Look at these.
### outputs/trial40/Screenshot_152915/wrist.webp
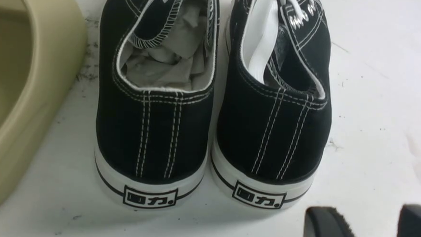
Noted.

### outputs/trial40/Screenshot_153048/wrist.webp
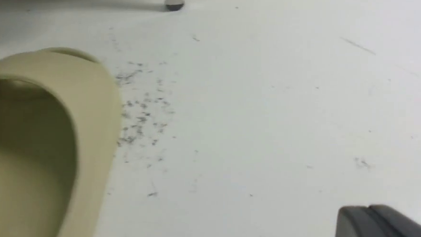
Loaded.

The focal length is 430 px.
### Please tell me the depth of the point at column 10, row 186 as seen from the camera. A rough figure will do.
approx. 30 centimetres

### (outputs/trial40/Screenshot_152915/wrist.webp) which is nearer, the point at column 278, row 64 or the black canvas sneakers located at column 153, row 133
the black canvas sneakers located at column 153, row 133

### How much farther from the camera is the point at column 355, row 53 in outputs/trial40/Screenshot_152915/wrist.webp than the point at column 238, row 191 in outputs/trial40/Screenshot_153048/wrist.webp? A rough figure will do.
11 centimetres

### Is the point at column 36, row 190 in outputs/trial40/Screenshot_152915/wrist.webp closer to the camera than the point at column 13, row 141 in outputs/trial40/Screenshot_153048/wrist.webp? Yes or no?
yes

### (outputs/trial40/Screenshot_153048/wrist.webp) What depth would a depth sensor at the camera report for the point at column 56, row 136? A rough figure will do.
approx. 34 centimetres

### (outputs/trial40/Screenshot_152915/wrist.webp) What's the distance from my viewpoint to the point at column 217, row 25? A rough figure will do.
approx. 28 centimetres

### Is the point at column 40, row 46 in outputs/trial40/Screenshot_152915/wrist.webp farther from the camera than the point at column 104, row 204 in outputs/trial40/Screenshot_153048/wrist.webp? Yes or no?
no

